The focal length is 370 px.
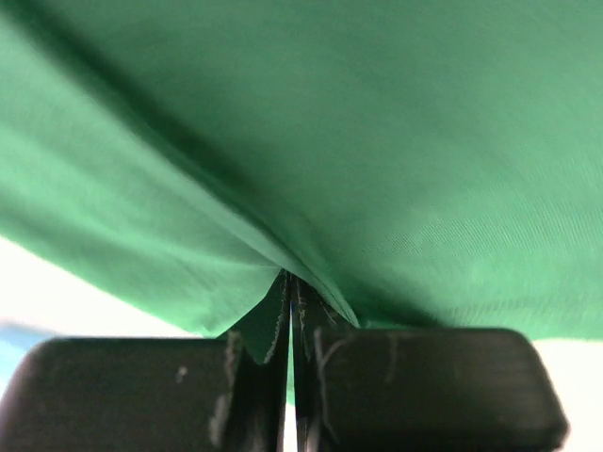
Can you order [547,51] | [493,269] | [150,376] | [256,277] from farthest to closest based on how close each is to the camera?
[256,277], [493,269], [547,51], [150,376]

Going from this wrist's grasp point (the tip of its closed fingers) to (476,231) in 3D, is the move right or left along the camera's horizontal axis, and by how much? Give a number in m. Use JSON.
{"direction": "right", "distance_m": 0.060}

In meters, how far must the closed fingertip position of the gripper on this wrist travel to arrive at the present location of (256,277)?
0.017

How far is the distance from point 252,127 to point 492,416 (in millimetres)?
98

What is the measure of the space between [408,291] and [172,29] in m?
0.116

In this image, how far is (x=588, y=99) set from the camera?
84 mm

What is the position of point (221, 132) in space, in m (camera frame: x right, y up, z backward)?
(-0.025, 0.029, -0.113)

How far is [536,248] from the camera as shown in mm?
115

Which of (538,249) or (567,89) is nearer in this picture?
(567,89)

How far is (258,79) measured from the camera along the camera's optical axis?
10.1 centimetres

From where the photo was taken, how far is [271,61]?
9.6 centimetres

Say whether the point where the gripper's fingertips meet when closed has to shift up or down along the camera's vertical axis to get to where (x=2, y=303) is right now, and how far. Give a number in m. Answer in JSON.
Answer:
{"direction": "down", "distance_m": 0.048}

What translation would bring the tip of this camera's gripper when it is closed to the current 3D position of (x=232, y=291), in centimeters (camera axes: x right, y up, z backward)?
(-2.8, -1.0, -1.4)

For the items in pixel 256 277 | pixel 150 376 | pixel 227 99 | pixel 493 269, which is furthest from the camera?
pixel 256 277

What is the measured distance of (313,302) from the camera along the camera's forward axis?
104 mm

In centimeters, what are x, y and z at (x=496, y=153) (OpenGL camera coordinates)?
(5.5, 2.1, -10.4)

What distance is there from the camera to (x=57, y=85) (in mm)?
105

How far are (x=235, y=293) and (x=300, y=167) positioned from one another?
0.237 feet

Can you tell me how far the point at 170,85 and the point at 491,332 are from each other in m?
0.103

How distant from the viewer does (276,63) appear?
97 millimetres

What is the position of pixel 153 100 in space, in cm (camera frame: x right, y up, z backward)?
(-4.4, 3.8, -11.0)

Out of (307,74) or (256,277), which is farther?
(256,277)

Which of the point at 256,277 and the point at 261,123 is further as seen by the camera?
the point at 256,277

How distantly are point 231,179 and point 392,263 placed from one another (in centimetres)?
6.6

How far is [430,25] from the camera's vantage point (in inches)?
3.26

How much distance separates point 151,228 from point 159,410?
12.3cm

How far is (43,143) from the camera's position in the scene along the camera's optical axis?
0.126m
